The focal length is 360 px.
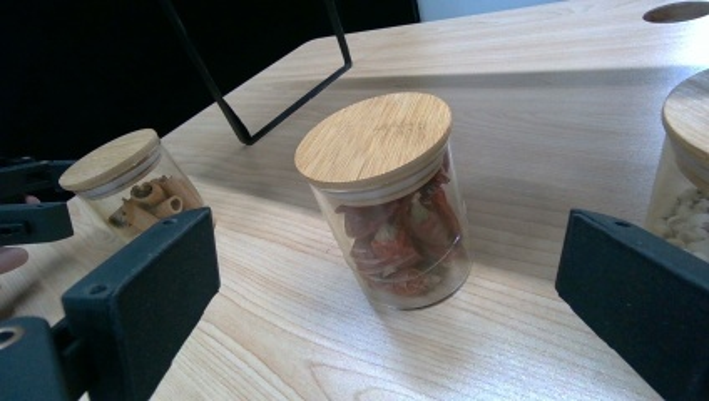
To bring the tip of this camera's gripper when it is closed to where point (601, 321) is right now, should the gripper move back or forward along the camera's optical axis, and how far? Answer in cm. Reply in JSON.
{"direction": "back", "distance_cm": 3.5}

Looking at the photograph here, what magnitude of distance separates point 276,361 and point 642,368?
0.14 m

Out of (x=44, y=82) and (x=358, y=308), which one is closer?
(x=358, y=308)

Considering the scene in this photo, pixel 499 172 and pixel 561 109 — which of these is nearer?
pixel 499 172

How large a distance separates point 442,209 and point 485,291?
0.164ft

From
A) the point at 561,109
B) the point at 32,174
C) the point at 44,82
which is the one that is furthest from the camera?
the point at 44,82

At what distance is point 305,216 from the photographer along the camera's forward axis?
25.2cm

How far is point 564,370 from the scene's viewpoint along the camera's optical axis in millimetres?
129

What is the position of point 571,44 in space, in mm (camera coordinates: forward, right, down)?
(329, 197, -142)

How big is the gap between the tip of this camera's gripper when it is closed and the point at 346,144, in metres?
0.04

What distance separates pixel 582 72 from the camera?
28.6 cm

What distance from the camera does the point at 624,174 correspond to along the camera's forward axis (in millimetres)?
192

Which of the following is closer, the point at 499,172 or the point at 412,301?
the point at 412,301

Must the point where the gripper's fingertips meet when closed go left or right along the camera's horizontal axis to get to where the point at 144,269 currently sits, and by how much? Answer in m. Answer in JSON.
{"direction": "left", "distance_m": 0.047}

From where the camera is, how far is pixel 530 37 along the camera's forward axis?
36.7 centimetres

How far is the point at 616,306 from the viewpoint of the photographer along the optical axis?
0.239 ft

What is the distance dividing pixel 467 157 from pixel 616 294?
181mm

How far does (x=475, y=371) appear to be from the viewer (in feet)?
0.45

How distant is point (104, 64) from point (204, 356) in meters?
0.70

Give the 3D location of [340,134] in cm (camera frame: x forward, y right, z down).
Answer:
(14.7, -0.6, -2.7)

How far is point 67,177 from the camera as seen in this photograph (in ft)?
0.74

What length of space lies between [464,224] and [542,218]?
54 millimetres

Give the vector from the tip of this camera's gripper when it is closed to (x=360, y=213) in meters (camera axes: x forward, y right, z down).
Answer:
(0.021, -0.007, -0.002)

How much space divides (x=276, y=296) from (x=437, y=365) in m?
0.10

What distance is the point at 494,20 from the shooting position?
0.44 m

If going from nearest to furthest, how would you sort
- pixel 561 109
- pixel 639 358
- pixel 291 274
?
pixel 639 358 < pixel 291 274 < pixel 561 109

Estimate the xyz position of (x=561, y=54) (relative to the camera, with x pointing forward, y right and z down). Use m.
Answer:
(0.320, 0.183, -0.129)
